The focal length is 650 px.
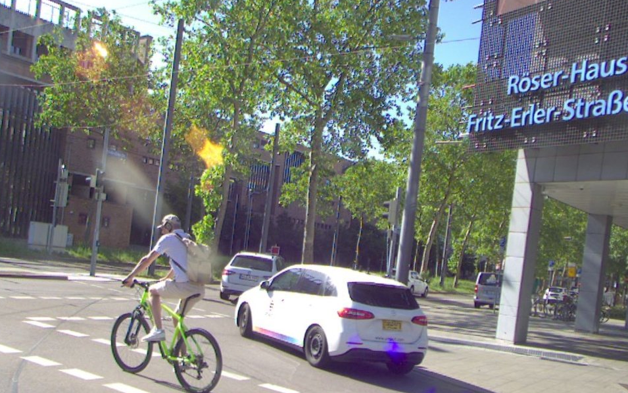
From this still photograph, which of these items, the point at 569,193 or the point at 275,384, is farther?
the point at 569,193

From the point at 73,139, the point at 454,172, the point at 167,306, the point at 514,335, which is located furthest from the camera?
the point at 73,139

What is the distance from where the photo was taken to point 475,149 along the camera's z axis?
1648 centimetres

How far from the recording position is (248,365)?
929cm

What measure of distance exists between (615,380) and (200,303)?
360 inches

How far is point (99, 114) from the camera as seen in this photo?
3883 centimetres

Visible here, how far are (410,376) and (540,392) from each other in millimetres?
2169

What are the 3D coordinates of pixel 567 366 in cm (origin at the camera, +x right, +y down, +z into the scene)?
(516, 337, 1331)

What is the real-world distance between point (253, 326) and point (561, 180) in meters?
8.48

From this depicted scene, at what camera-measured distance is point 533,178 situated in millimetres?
16486

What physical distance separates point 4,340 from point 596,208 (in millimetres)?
16653

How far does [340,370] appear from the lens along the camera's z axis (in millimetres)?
10028

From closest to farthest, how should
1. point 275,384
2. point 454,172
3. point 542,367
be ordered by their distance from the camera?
point 275,384
point 542,367
point 454,172

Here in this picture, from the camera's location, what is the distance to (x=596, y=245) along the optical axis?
21199 millimetres

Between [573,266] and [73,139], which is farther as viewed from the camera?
[73,139]

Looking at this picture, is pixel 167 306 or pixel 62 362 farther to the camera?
pixel 62 362

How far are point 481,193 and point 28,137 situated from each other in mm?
36491

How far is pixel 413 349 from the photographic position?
9.60 metres

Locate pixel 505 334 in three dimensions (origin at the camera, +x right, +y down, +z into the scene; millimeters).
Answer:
(4796, 3340, 16351)

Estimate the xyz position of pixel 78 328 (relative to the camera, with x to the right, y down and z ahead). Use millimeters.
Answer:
(-3818, 2044, 10155)

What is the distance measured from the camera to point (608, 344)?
59.8ft

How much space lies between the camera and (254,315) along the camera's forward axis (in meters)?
11.7

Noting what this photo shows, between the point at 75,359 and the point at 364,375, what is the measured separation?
4363mm
